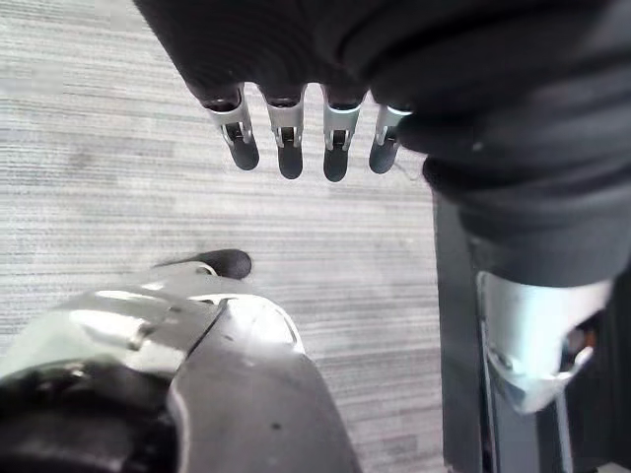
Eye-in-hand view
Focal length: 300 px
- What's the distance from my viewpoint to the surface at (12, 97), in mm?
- 510 millimeters
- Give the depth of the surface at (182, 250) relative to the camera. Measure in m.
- 0.569 meters
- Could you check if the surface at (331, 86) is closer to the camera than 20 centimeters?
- Yes
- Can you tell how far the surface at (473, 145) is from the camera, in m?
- 0.058 meters
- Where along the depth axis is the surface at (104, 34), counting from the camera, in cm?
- 56.2 centimeters
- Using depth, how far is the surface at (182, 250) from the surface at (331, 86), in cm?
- 55.1 centimeters
